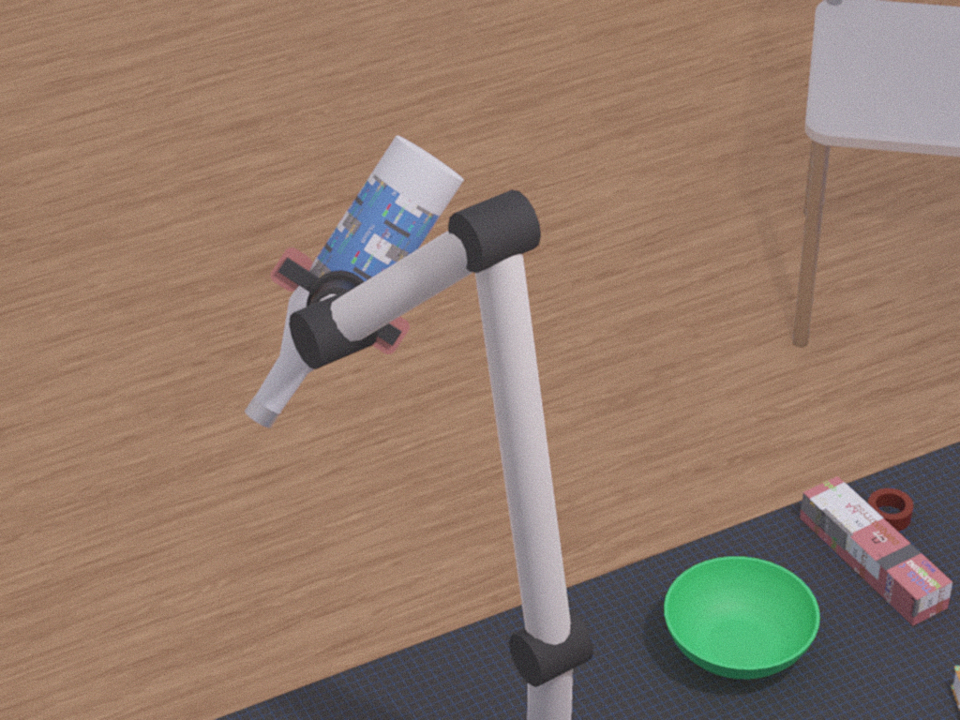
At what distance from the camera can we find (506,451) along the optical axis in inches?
81.35

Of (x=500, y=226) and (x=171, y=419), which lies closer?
(x=500, y=226)

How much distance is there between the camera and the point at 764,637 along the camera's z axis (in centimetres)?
244.5

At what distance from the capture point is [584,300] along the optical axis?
4295 mm

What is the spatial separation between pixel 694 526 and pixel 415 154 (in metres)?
1.729

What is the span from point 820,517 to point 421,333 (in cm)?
175.9

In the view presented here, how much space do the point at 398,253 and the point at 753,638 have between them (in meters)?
0.551

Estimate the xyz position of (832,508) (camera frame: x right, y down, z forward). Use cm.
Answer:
(37.2, 15.6, 253.6)

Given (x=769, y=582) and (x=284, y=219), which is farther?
(x=284, y=219)

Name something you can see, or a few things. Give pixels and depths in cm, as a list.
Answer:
- box (876, 550): 248.8 cm
- bowl (742, 617): 246.5 cm

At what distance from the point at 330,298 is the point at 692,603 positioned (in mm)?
606

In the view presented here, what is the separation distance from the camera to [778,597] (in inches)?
96.88

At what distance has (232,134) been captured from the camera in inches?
184.54

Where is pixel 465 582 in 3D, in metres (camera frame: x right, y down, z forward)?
(-0.023, 0.348, 3.764)

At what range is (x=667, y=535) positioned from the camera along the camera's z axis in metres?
3.842

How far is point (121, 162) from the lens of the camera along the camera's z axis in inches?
181.78

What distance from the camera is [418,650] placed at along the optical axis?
2.437 meters

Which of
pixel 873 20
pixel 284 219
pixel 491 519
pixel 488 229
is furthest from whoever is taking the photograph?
pixel 284 219
